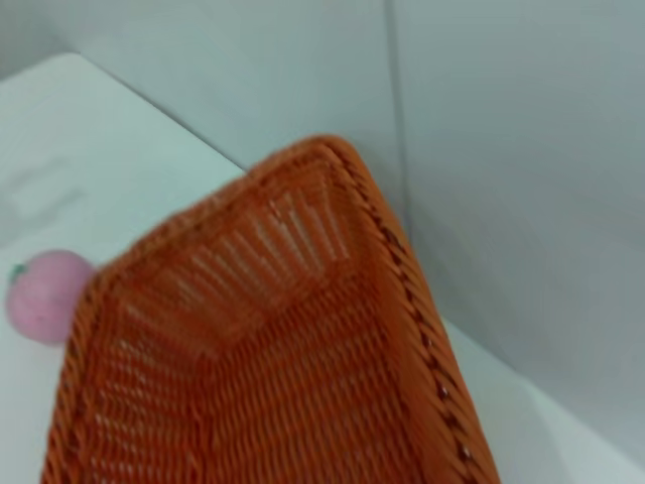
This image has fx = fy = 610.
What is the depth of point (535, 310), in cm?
35.9
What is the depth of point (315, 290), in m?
0.450
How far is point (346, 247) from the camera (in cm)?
43.3
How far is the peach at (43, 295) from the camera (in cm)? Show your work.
Real size ≈ 6.7 cm
Edges: (26, 337), (62, 250)
Size in pixels = √((62 - 26)² + (337 - 250)²) = 94 px
Distance from the camera = focal length × real size / size in pixels = 610 × 6.7 / 94 = 43.5 cm
